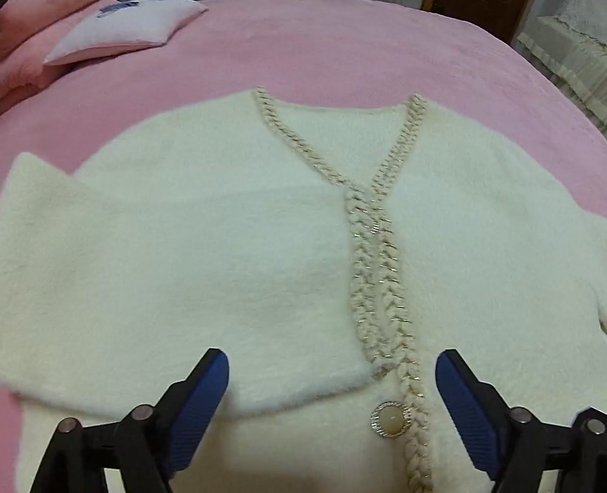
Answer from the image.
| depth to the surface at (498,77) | 470 millimeters. |
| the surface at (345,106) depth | 319 millimeters. |
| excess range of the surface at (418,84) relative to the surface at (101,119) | 51 millimeters. |
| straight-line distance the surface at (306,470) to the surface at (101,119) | 469 millimeters. |
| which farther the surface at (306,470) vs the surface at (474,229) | The surface at (474,229). |
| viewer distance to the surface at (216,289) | 161 millimeters. |
